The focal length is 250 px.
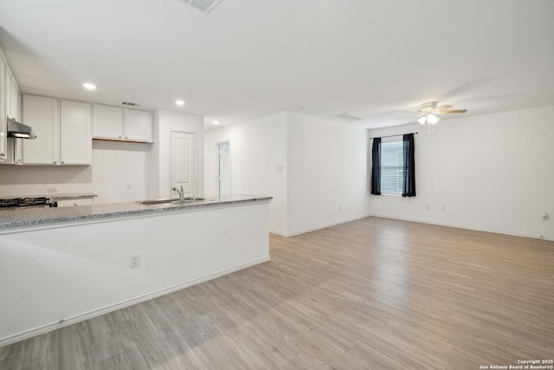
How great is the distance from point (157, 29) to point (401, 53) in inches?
92.8

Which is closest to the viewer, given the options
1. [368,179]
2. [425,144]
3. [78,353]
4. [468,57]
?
[78,353]

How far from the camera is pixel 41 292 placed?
2016mm

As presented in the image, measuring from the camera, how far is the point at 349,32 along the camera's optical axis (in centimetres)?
216

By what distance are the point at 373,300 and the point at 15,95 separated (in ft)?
16.2

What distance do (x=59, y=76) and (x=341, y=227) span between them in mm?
5622

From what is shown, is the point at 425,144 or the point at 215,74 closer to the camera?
the point at 215,74

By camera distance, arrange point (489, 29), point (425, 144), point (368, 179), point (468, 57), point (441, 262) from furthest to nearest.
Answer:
point (368, 179)
point (425, 144)
point (441, 262)
point (468, 57)
point (489, 29)

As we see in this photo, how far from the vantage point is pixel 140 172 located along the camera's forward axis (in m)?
5.06

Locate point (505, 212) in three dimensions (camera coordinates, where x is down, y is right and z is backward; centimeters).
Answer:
(59, 484, -521)

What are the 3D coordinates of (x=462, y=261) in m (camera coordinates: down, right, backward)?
(1.13, 2.75, -3.64)

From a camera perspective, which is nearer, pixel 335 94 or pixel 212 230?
pixel 212 230

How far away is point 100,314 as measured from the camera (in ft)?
7.45

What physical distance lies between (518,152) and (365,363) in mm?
5797

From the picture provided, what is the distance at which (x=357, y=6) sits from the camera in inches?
71.8

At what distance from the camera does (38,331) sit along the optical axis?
1996 millimetres

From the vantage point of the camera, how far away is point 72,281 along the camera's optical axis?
2.14 meters

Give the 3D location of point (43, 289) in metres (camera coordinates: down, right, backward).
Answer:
(0.86, -1.92, -2.03)

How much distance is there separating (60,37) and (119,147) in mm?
2890

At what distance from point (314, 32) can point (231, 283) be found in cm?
276

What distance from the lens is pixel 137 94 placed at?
12.6 ft

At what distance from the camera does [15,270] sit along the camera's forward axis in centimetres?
192

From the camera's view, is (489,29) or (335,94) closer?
(489,29)
